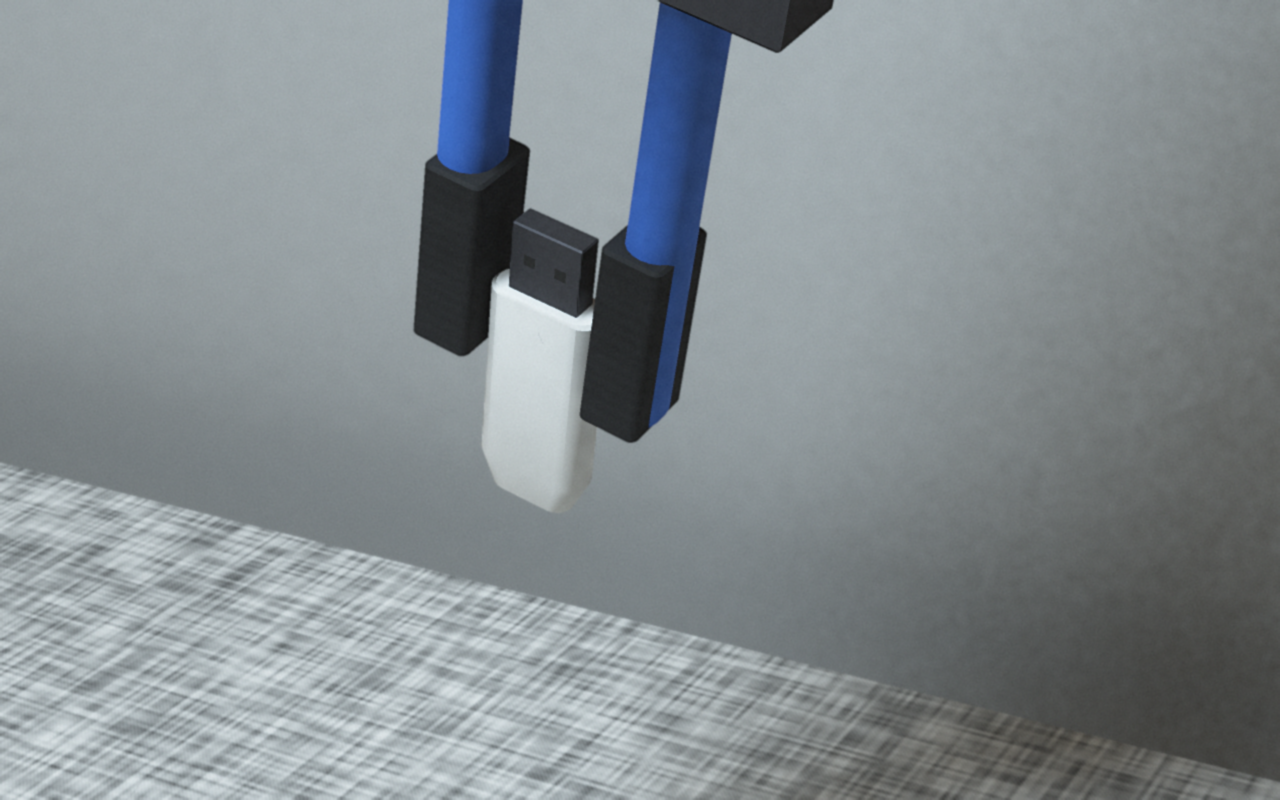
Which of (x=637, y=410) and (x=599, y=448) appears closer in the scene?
(x=637, y=410)

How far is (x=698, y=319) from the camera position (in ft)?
2.007

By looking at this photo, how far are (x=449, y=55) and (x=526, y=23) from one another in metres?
0.286

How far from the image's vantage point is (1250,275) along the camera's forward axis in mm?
529

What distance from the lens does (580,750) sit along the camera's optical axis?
0.539 metres

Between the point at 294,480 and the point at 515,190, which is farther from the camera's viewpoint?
the point at 294,480

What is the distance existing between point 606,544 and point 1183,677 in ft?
0.540

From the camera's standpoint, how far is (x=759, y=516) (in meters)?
0.625

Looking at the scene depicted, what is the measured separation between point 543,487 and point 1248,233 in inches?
8.96

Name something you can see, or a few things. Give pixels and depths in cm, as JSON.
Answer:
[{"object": "USB stick", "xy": [541, 364], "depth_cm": 34.7}]

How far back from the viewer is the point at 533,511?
0.666 metres

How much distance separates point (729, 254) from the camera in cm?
59.9

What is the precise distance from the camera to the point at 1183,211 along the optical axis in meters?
0.532

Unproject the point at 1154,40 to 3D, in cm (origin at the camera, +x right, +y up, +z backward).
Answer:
(11.3, 7.9, -52.0)

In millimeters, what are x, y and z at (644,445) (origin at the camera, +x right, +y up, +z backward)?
(1, -12, -637)

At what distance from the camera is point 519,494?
367 millimetres
